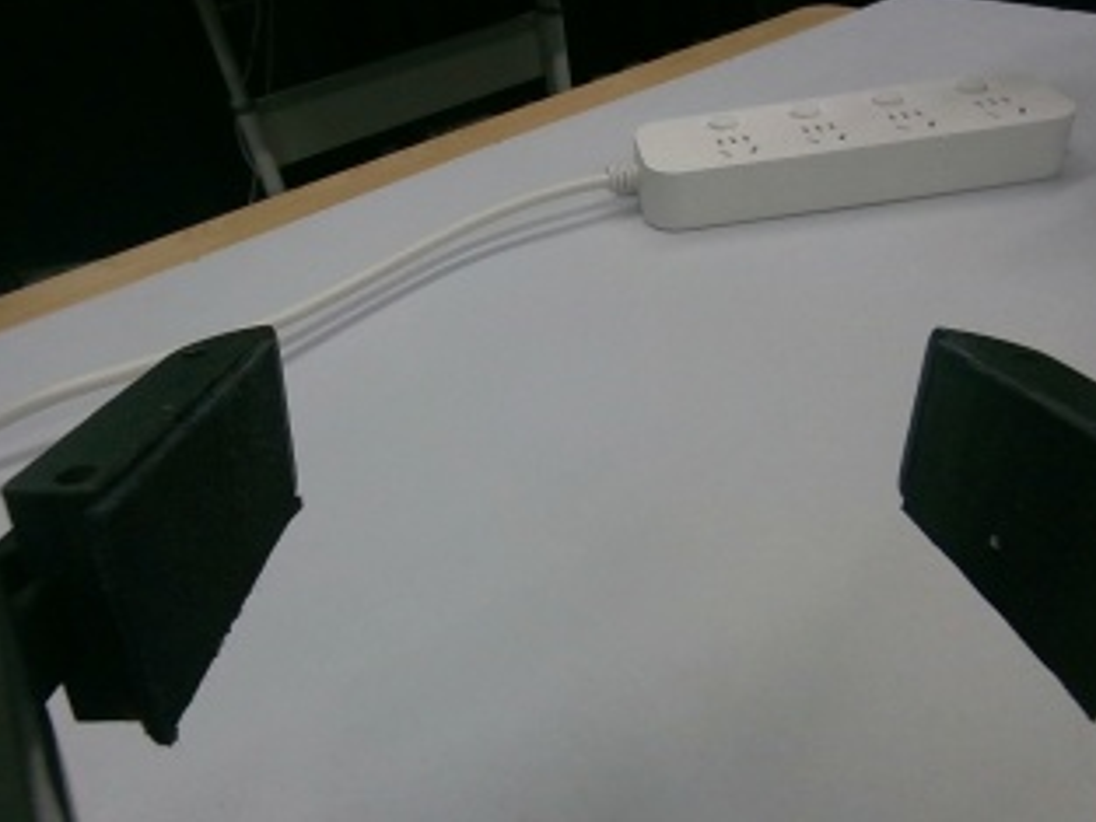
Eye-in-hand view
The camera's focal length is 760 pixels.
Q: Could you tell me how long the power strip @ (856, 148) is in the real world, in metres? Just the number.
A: 0.198
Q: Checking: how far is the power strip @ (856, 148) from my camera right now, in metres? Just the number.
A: 0.349
